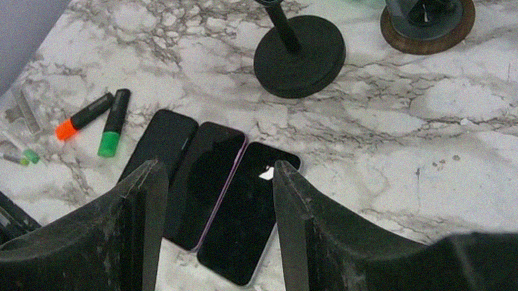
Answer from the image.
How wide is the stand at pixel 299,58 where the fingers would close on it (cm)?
about 11.2 cm
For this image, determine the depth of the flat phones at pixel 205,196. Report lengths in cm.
about 43.5 cm
